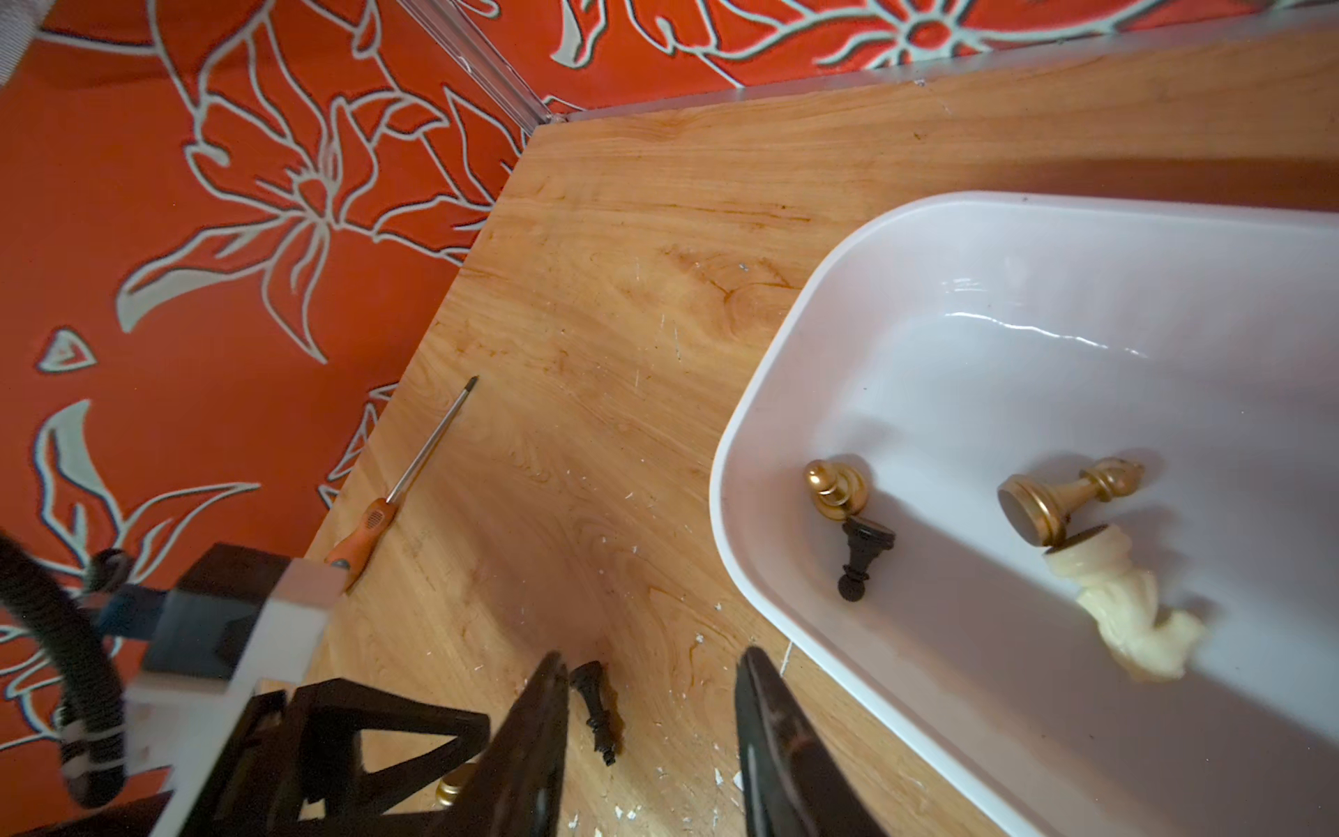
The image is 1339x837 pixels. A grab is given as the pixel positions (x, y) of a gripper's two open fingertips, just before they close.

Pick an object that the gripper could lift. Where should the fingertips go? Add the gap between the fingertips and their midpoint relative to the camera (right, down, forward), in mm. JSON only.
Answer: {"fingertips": [[574, 737], [626, 677]], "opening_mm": 47, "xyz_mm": [-31, 158, 266]}

